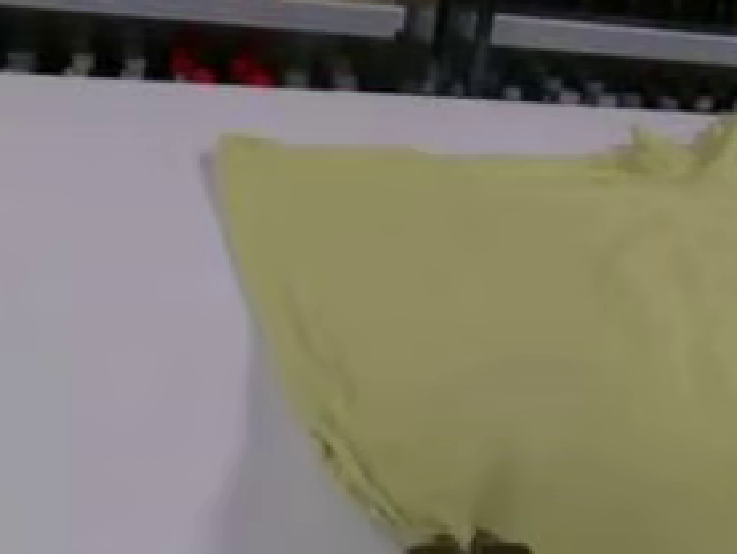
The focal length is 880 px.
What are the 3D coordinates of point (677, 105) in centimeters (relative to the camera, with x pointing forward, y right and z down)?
(144.4, 51.1, -28.1)

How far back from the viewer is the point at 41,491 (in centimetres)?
30.3

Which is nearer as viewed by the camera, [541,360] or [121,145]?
[541,360]

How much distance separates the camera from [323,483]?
1.063 ft

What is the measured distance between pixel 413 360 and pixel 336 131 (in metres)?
0.252

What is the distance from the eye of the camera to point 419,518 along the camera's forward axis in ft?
1.017

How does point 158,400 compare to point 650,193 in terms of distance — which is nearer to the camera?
point 158,400

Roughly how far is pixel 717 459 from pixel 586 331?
0.094m

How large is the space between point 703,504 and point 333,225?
244 millimetres

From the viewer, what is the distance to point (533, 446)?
35.1cm

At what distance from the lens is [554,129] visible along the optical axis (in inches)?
26.23

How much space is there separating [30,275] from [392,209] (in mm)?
198

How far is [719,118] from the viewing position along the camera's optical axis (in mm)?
702

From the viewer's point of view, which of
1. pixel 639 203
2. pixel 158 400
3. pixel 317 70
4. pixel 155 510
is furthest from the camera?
pixel 317 70

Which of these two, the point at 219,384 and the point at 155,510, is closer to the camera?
the point at 155,510

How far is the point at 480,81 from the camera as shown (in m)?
1.124

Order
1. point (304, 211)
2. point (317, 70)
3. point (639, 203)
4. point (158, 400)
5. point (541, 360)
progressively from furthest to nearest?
1. point (317, 70)
2. point (639, 203)
3. point (304, 211)
4. point (541, 360)
5. point (158, 400)

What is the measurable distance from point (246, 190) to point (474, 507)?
25.3cm

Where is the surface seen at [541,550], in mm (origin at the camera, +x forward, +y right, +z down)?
(306, 62, 98)

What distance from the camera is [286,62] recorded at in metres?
1.330

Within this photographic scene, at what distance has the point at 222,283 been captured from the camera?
42.8 centimetres

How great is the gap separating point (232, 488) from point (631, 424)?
172mm

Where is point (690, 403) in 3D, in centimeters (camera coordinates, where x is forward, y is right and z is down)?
(38.8, 14.6, 5.7)
